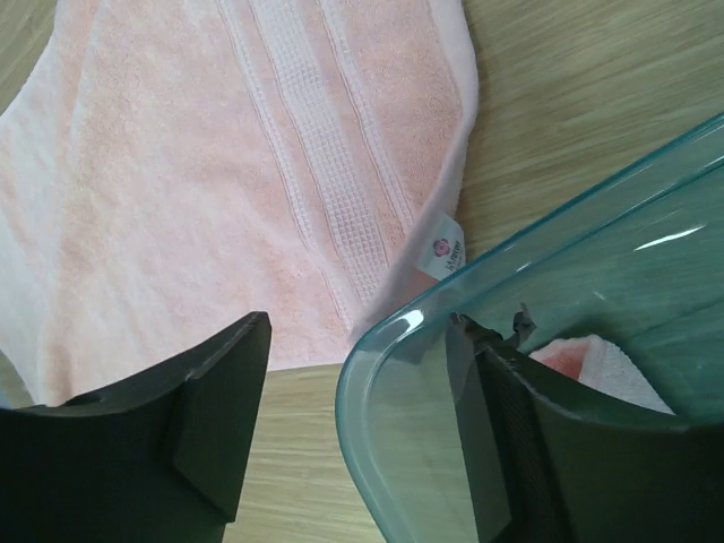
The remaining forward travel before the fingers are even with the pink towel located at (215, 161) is 174 mm.
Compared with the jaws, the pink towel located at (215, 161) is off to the left.
